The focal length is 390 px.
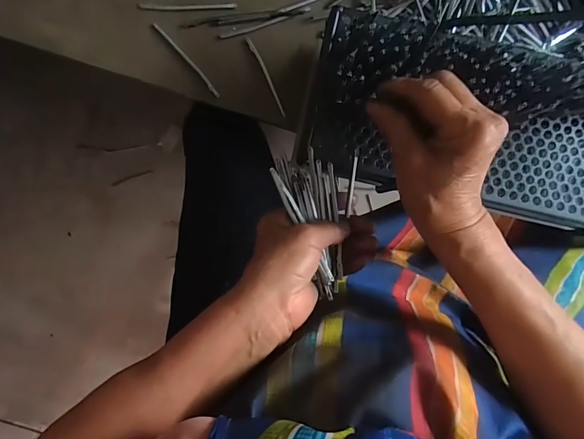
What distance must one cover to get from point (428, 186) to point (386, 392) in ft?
0.453

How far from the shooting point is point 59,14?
1.448 ft

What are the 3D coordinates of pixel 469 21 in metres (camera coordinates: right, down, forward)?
(0.199, -0.221, 0.436)

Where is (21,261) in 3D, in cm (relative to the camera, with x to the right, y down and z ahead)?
(-64.3, 9.9, 92.4)

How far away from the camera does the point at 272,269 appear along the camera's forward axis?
0.924 ft

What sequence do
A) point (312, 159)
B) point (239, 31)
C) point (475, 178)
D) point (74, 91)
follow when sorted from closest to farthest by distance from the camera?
point (475, 178) → point (312, 159) → point (239, 31) → point (74, 91)

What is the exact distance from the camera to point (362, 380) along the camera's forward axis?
9.95 inches

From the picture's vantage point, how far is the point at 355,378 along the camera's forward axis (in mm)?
255

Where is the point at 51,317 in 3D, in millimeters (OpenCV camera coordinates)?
(-592, 242, 956)

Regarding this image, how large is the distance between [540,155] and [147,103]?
79.7 cm

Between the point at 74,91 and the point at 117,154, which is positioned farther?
the point at 117,154

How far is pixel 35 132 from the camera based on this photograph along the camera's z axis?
2.840 ft

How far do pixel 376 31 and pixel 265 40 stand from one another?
15.7cm

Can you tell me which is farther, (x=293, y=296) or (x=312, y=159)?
(x=312, y=159)

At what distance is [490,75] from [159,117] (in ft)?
2.520

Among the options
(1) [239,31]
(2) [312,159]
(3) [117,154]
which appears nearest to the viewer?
(2) [312,159]

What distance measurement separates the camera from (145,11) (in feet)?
1.430

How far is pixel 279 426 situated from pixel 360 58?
0.918 feet

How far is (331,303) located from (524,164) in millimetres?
228

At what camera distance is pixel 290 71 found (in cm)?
44.7

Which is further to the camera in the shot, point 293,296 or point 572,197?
point 572,197

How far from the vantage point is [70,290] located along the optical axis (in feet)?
3.174

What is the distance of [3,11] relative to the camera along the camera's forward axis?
0.432 metres
